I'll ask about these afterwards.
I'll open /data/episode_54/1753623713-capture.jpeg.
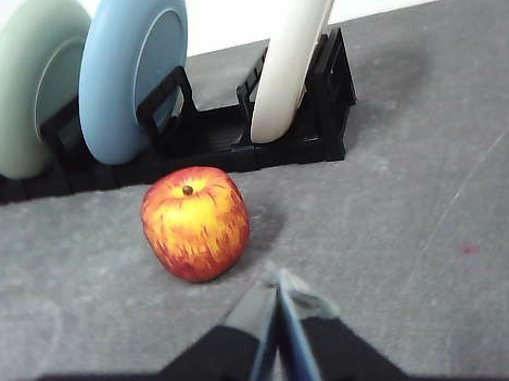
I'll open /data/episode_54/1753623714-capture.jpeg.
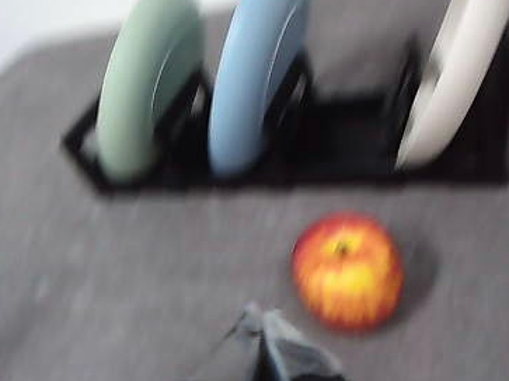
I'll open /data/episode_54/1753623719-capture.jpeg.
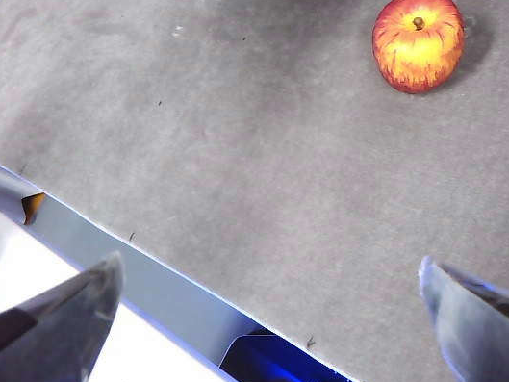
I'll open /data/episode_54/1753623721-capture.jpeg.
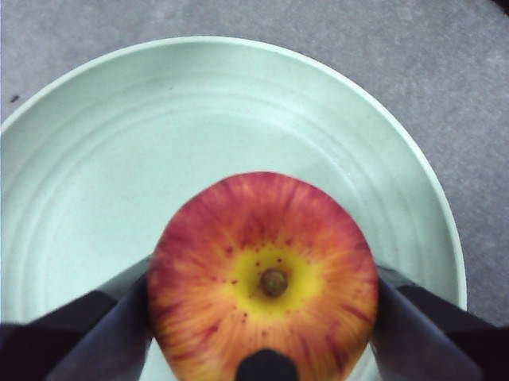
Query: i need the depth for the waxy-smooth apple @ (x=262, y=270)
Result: 9.4 cm
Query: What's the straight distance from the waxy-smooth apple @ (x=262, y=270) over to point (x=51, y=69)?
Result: 16.7 cm
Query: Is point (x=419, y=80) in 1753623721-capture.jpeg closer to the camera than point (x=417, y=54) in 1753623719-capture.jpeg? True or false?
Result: true
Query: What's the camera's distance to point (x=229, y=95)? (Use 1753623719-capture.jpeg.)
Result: 46.7 cm
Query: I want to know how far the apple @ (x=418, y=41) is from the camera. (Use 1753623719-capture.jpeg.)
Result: 31.6 cm
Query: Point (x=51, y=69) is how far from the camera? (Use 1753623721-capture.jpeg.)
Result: 18.8 cm
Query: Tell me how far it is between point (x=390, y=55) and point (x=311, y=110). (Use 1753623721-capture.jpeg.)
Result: 6.2 cm
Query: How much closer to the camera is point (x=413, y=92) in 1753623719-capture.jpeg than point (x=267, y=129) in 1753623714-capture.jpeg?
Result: 15.4 cm
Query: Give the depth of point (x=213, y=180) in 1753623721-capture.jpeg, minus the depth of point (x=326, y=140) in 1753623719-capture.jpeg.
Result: -22.3 cm
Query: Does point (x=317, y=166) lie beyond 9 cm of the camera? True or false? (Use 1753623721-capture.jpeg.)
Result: true
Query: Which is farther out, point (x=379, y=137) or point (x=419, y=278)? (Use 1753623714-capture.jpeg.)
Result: point (x=379, y=137)
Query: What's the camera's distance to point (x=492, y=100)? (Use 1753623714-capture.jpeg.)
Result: 42.6 cm
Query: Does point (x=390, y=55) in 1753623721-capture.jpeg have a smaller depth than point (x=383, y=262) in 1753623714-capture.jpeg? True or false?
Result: true
